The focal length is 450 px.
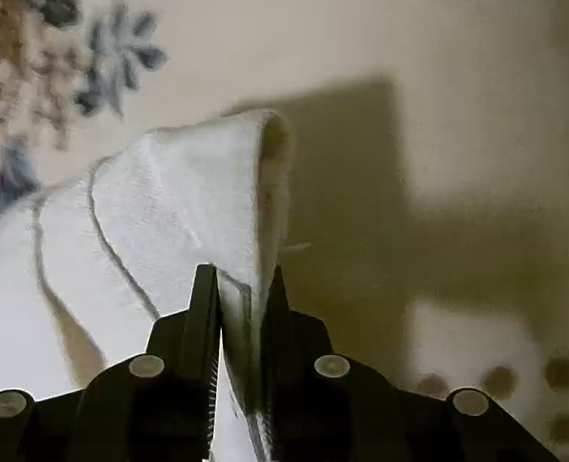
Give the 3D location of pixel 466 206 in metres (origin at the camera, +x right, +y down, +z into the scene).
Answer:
(0.053, -0.006, 0.123)

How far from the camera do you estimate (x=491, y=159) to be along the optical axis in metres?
0.117

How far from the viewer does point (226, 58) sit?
6.14 inches

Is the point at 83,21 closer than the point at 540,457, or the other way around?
the point at 540,457

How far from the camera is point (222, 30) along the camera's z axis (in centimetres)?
15.5

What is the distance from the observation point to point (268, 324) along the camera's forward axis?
0.095m

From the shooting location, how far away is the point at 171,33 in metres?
0.168

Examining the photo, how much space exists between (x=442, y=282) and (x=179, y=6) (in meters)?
0.144

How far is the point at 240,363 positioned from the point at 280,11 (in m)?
0.114

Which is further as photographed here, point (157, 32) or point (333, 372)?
point (157, 32)

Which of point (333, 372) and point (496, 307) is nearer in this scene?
point (333, 372)

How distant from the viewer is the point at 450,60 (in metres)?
0.118

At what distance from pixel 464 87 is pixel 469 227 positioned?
0.130 ft

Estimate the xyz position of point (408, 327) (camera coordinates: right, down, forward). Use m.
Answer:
(0.039, 0.031, 0.137)

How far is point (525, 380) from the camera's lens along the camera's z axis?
0.119 meters

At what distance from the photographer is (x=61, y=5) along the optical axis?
208 mm

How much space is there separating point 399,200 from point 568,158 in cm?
5.3
